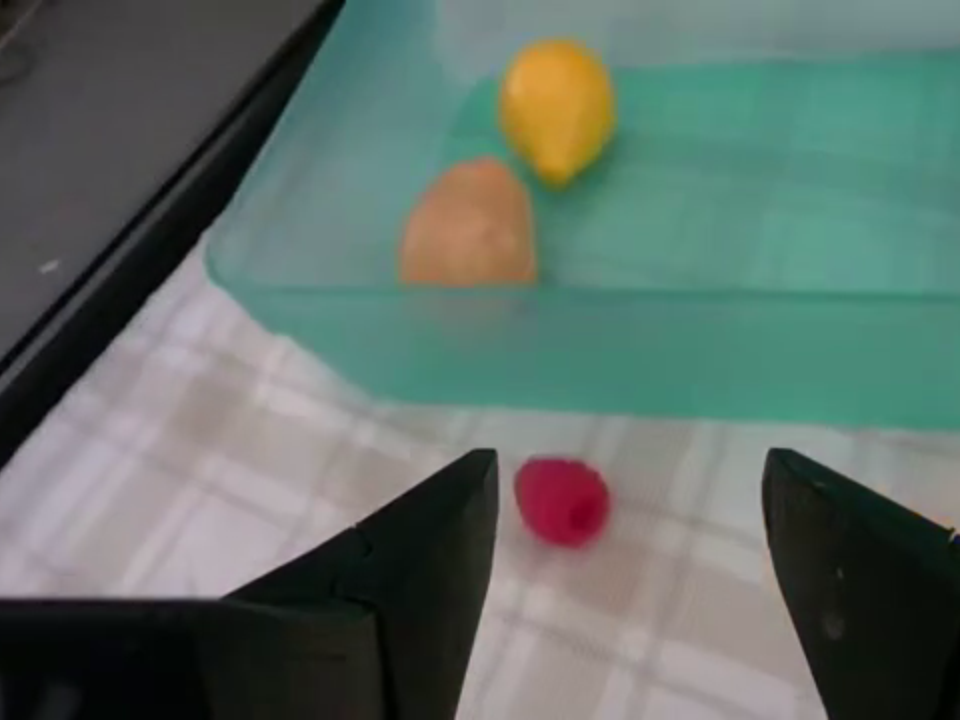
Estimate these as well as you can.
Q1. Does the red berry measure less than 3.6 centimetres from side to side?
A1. Yes

